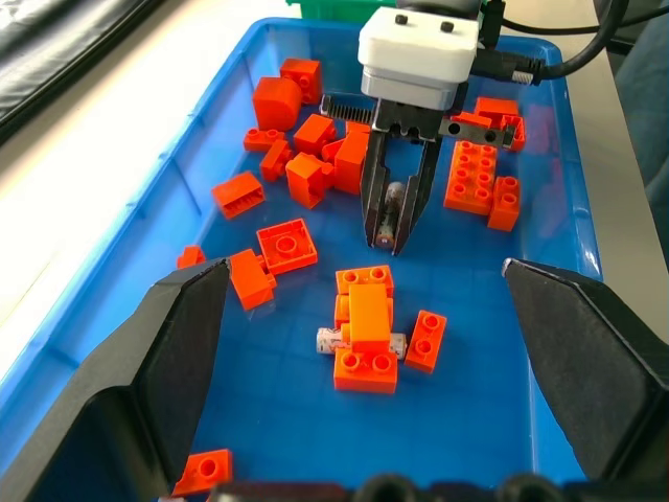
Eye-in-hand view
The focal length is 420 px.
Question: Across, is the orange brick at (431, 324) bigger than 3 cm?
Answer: No

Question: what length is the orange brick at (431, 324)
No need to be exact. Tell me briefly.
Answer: Taking its longest dimension, the orange brick at (431, 324) measures about 3 cm.

